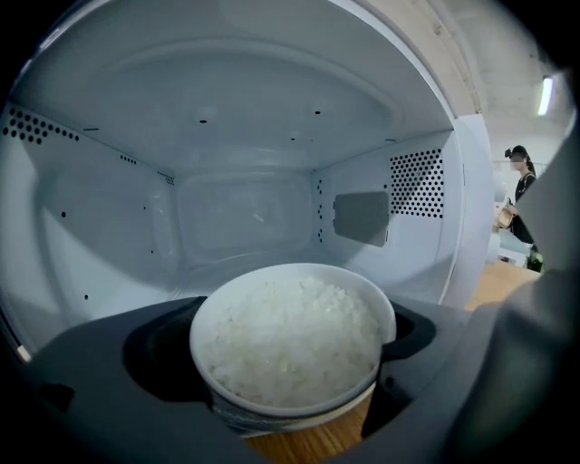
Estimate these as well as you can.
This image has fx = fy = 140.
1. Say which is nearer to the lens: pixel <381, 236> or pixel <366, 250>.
Pixel <381, 236>
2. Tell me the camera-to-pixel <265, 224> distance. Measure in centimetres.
About 26.8 centimetres
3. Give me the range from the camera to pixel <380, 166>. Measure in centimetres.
About 13.9 centimetres
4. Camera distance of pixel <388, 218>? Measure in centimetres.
About 14.2 centimetres
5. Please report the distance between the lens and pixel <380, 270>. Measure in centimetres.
About 15.8 centimetres
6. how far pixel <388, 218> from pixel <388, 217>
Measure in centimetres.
About 0.2 centimetres
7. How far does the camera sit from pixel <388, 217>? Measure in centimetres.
About 14.2 centimetres
